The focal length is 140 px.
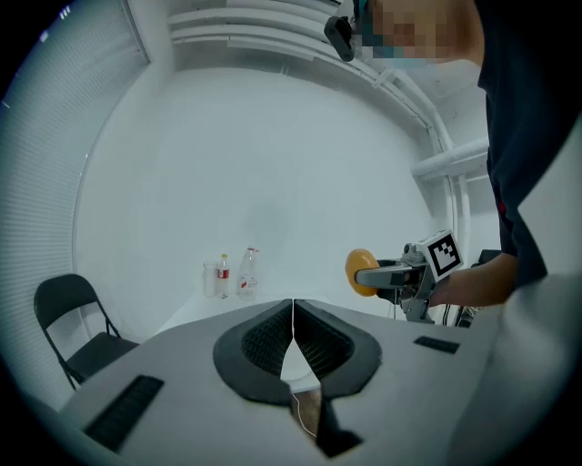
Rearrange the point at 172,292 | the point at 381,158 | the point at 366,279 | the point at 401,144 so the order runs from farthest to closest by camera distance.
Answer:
the point at 401,144
the point at 381,158
the point at 172,292
the point at 366,279

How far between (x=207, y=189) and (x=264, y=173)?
36.2 cm

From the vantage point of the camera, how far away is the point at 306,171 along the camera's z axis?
0.903m

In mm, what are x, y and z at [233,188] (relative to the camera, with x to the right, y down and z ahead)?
(-355, -264, 773)

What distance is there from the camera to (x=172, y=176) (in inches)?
26.30

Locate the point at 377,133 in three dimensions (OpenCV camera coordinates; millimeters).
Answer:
(927, -1073, 1150)

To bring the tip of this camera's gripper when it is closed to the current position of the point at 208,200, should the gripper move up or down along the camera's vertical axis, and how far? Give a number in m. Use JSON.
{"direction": "up", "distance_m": 0.242}

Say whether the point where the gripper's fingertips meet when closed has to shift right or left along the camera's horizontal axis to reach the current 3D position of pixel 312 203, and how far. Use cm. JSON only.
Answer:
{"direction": "right", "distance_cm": 12.9}

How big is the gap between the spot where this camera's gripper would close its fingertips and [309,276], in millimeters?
828

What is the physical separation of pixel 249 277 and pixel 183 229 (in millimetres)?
484

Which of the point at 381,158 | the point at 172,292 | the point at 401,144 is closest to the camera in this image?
the point at 172,292

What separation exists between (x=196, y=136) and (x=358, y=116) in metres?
1.500

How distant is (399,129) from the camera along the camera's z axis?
130.0cm

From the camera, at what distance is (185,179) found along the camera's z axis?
2.271 ft

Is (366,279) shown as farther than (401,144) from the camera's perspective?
No

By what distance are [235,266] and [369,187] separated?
1.204 metres

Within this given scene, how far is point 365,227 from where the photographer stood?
1.031 m

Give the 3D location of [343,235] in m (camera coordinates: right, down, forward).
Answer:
(0.376, 0.021, 0.970)

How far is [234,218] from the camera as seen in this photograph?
770 mm

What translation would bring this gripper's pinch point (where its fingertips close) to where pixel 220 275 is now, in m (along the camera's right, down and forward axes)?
(-0.400, 0.182, 0.576)

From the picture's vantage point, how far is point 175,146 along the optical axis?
0.671 m

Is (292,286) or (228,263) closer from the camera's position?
(228,263)

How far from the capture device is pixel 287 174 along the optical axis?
866mm

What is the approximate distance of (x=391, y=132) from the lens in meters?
1.232

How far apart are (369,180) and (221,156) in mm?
1171

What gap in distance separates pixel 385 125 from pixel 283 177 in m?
1.537
